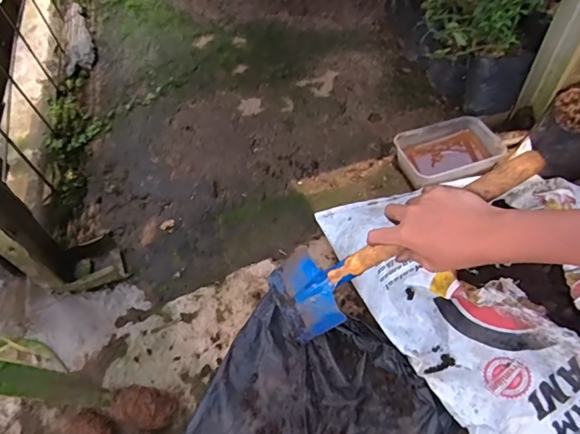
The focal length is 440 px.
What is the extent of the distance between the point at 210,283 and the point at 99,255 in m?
0.22

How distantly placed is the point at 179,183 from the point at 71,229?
8.66 inches

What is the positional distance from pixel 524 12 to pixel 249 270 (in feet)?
2.22

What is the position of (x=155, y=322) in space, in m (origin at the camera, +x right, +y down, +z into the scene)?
(-0.210, 0.165, 0.682)

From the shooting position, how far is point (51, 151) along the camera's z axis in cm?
93.8

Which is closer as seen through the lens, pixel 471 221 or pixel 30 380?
pixel 471 221

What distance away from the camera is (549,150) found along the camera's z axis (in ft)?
2.33

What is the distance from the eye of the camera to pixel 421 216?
425 mm

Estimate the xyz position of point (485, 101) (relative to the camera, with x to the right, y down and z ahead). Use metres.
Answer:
(0.373, -0.219, 0.832)

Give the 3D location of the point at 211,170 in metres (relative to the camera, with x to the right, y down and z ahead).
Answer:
(-0.161, -0.095, 0.889)

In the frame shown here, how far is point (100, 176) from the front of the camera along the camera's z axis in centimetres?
91.4

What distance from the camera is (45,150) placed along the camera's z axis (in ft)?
3.12

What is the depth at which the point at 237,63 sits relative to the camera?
108.0cm

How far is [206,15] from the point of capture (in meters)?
1.24

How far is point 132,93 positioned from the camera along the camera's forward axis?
1060mm

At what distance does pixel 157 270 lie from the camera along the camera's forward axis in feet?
2.48

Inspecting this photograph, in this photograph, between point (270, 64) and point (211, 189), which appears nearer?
point (211, 189)

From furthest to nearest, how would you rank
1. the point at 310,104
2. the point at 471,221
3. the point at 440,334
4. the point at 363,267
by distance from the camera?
the point at 310,104 → the point at 440,334 → the point at 363,267 → the point at 471,221

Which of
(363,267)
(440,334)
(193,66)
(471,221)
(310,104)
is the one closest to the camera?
(471,221)

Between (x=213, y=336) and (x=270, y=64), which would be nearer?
(x=213, y=336)

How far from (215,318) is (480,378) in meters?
0.38

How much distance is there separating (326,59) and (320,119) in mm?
214

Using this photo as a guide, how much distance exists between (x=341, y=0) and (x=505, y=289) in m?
0.97
